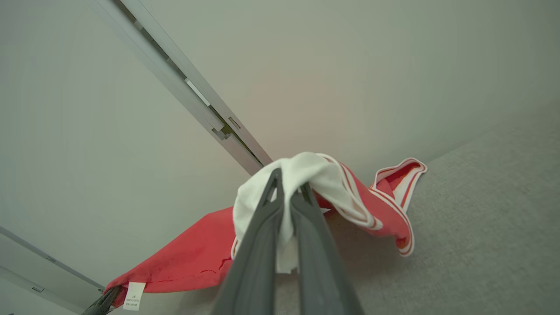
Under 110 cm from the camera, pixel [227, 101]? Yes.
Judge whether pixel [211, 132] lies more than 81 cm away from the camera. No.
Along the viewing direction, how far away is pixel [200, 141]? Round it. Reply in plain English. Pixel [200, 141] is at a depth of 54 cm.
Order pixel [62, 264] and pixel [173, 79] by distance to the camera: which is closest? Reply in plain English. Between pixel [62, 264] and pixel [173, 79], the lens is nearest to pixel [173, 79].
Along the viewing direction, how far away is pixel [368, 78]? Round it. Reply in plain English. Looking through the camera, pixel [368, 78] is about 44 cm away.
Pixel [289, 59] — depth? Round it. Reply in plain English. Pixel [289, 59] is at a depth of 43 cm.
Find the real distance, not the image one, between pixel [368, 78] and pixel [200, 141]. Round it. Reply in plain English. The vector from pixel [368, 78] to pixel [200, 141] has a length of 41 cm.
